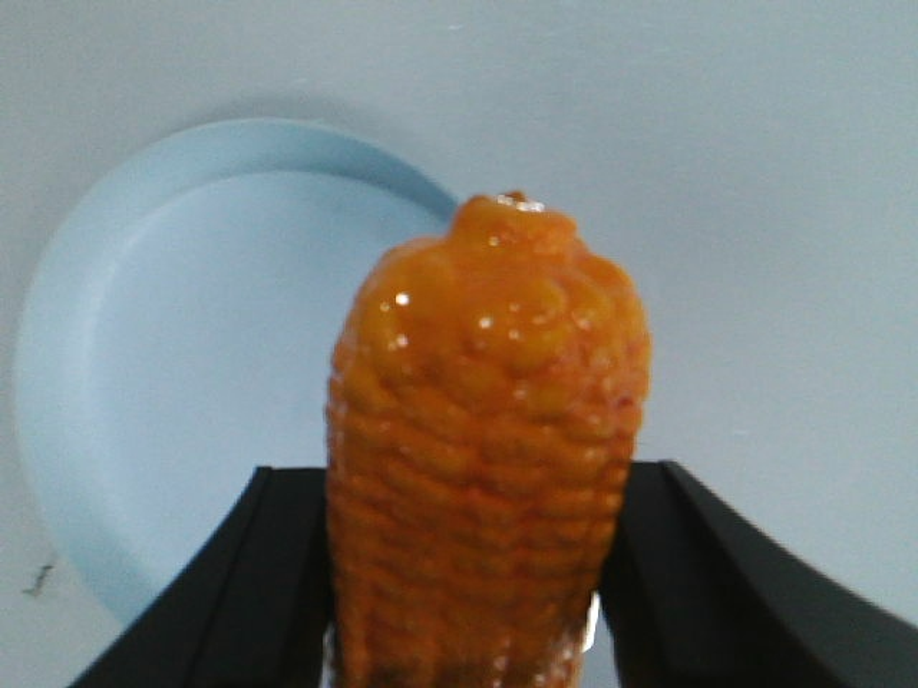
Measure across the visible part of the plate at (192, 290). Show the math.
Real size: about 17.1 cm
Edges: (77, 569), (304, 124)
Size in the image = sqrt((304 - 77)^2 + (569 - 124)^2) = 500 px
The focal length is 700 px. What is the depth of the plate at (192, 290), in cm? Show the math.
Distance from the camera = focal length * real size / size in the image = 700 * 17.1 / 500 = 23.9 cm
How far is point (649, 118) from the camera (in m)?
0.206
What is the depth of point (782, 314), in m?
0.202
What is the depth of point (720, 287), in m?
0.205
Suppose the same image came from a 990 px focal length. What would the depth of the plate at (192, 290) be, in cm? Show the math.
Distance from the camera = focal length * real size / size in the image = 990 * 17.1 / 500 = 33.9 cm
